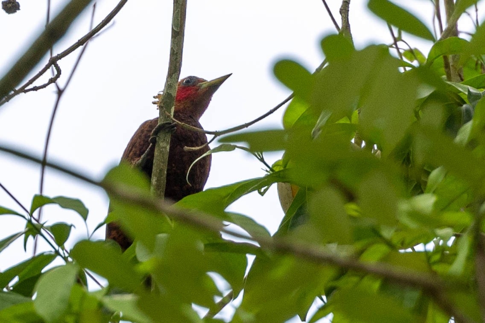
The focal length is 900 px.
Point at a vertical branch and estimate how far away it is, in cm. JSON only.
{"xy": [52, 117], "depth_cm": 84.3}
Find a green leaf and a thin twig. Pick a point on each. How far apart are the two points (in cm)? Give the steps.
Green leaf: at (228, 194), depth ≈ 77.5 cm
Thin twig: at (395, 45), depth ≈ 98.4 cm
Difference in the image plane ≈ 23.8 cm
Depth difference = 98.4 - 77.5 = 20.9 cm
Total distance = √(difference in the image plane² + depth difference²) = √(23.8² + 20.9²) = 31.7 cm
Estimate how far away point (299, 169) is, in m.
0.564
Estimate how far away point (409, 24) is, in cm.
54.6
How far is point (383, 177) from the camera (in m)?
0.532
